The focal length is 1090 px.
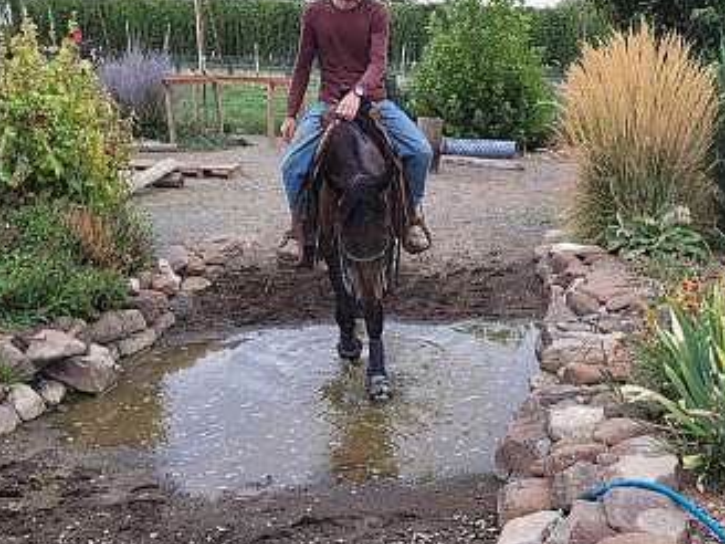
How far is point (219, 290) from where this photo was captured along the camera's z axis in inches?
318

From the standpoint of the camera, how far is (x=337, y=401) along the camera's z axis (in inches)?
236

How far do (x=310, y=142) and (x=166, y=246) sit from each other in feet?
9.47

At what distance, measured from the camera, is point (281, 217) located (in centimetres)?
1012

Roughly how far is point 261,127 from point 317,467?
43.5 ft

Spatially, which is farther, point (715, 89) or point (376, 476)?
point (715, 89)

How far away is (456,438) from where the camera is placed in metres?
5.42

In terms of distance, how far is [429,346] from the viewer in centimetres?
694

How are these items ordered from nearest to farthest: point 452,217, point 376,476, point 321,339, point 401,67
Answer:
point 376,476 → point 321,339 → point 452,217 → point 401,67

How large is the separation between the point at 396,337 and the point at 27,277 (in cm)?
234

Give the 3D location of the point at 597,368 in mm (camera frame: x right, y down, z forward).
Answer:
(1080, 441, 4962)

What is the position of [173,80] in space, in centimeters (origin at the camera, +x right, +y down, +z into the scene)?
(-248, -251, 1438)

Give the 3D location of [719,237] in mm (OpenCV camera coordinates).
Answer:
(2450, -235, 7409)

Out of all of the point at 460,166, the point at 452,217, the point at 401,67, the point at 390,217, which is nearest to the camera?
the point at 390,217

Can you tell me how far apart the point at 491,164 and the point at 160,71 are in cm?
513

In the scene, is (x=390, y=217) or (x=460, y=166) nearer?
(x=390, y=217)

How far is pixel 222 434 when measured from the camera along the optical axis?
5542 millimetres

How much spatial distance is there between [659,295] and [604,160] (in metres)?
2.45

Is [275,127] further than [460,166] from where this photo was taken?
Yes

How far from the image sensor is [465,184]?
1228cm

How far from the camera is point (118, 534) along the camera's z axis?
439 cm

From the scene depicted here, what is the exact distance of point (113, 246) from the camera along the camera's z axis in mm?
7420

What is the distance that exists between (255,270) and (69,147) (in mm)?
1638
